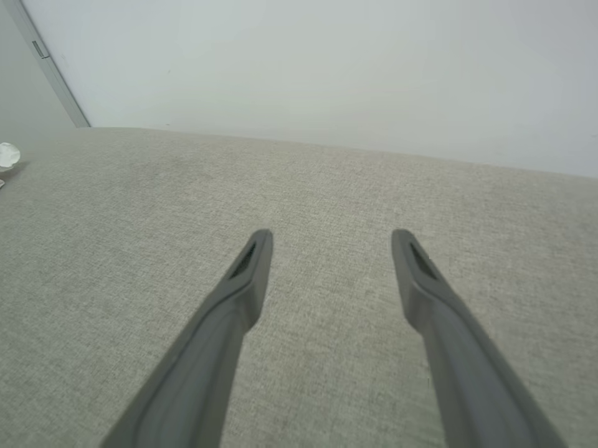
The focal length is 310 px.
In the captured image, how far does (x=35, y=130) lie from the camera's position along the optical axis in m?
0.711

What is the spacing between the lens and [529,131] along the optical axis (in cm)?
37.6

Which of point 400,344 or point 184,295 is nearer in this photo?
point 400,344

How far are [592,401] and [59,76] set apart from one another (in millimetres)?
1003

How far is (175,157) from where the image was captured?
0.353m

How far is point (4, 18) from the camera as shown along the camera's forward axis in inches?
24.15

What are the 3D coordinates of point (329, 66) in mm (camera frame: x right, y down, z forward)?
(45, -234, 445)

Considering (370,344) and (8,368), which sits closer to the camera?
(370,344)

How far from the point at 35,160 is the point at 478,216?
516 mm

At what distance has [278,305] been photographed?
0.567 ft

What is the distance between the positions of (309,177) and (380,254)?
11.8 centimetres

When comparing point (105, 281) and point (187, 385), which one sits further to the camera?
point (105, 281)

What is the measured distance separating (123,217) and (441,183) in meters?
0.269

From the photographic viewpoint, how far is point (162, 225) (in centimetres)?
24.6

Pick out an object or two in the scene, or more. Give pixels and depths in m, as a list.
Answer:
- pale wall (367, 75): 0.428 m
- metal strip (46, 65): 0.698 m

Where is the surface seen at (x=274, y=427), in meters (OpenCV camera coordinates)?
(-0.010, 0.085, 0.127)

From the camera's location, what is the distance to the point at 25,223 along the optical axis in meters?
0.277

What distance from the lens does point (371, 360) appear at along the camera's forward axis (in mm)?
141
